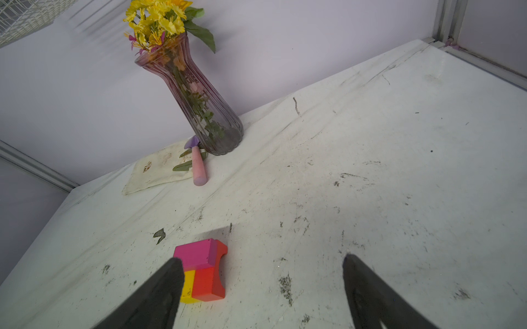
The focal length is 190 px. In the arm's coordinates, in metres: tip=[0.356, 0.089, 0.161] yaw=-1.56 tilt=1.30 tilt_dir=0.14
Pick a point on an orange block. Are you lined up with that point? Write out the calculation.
Orange block: at (207, 290)
Where the gripper would land if lowered straight down: (318, 312)
Offset right in the picture: about -0.118 m
Offset up in the picture: about 0.023 m
Picture right, in the arm's axes = (cos(yaw), sin(yaw)) = (cos(-1.56), sin(-1.56)) = (0.011, -1.000)
Picture up, in the arm's axes = (-sin(yaw), cos(yaw)) = (1.000, 0.011)
Move = offset right * picture right + offset up * picture up = -0.118 * (0.011, -1.000) + 0.023 * (1.000, 0.011) = (0.022, 0.118) m
New position = tip + move = (0.356, 0.089) + (0.022, 0.118) = (0.378, 0.207) m
Length of the move = sqrt(0.022^2 + 0.118^2) = 0.120 m
Lined up (within 0.02 m)? 0.120 >= 0.02, so no
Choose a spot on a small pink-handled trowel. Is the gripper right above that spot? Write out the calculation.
Small pink-handled trowel: at (198, 167)
Where the gripper would land if lowered straight down: (318, 312)
Offset right in the picture: about -0.189 m
Offset up in the picture: about 0.235 m
Picture right, in the arm's axes = (cos(yaw), sin(yaw)) = (cos(-1.56), sin(-1.56)) = (0.011, -1.000)
Picture up, in the arm's axes = (-sin(yaw), cos(yaw)) = (1.000, 0.011)
Move = offset right * picture right + offset up * picture up = -0.189 * (0.011, -1.000) + 0.235 * (1.000, 0.011) = (0.233, 0.192) m
New position = tip + move = (0.356, 0.089) + (0.233, 0.192) = (0.589, 0.281) m
Length of the move = sqrt(0.233^2 + 0.192^2) = 0.302 m
Lined up (within 0.02 m)? 0.302 >= 0.02, so no
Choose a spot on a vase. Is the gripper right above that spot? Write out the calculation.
Vase: at (215, 122)
Where the gripper would land if lowered straight down: (318, 312)
Offset right in the picture: about -0.126 m
Offset up in the picture: about 0.283 m
Picture right, in the arm's axes = (cos(yaw), sin(yaw)) = (cos(-1.56), sin(-1.56)) = (0.011, -1.000)
Picture up, in the arm's axes = (-sin(yaw), cos(yaw)) = (1.000, 0.011)
Move = offset right * picture right + offset up * picture up = -0.126 * (0.011, -1.000) + 0.283 * (1.000, 0.011) = (0.282, 0.129) m
New position = tip + move = (0.356, 0.089) + (0.282, 0.129) = (0.638, 0.218) m
Length of the move = sqrt(0.282^2 + 0.129^2) = 0.310 m
Lined up (within 0.02 m)? 0.310 >= 0.02, so no
